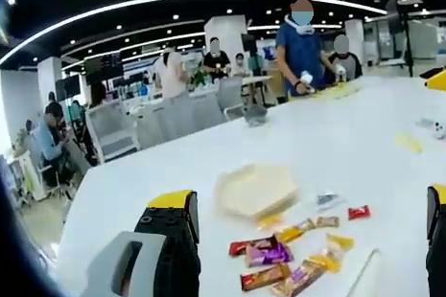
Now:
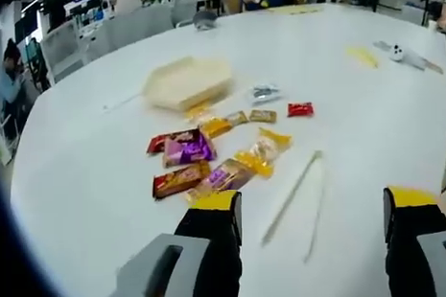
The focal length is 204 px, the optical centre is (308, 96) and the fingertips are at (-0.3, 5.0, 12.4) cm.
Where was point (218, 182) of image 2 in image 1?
[298, 280]
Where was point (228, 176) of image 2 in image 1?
[306, 275]
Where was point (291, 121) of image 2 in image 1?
[351, 223]
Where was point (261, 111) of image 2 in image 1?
[326, 218]
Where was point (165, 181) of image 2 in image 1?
[251, 279]
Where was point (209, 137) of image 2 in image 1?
[285, 243]
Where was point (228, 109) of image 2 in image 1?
[297, 217]
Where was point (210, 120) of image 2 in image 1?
[284, 229]
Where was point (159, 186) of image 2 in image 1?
[247, 282]
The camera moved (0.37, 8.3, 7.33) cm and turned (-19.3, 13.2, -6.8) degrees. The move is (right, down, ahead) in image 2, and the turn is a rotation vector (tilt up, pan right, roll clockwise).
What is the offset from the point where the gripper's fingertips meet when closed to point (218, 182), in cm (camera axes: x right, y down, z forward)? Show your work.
In image 1: (298, 280)
Lens distortion: too large to triangulate
Depth ~ 19.6 cm
Right of the camera ~ -10.0 cm
Down from the camera ~ 9.5 cm
Offset = (right, down, depth) - fingertips = (-10.0, 9.5, 19.6) - (-0.3, 5.0, 12.4) = (-9.7, 4.5, 7.2) cm
Is that point where the fingertips would close? no
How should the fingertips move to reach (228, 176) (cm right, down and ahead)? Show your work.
In image 1: (306, 275)
Lens distortion: too large to triangulate
Depth ~ 20.5 cm
Right of the camera ~ -9.0 cm
Down from the camera ~ 9.0 cm
Offset = (right, down, depth) - fingertips = (-9.0, 9.0, 20.5) - (-0.3, 5.0, 12.4) = (-8.7, 4.0, 8.1) cm
Is that point where the fingertips would close? no
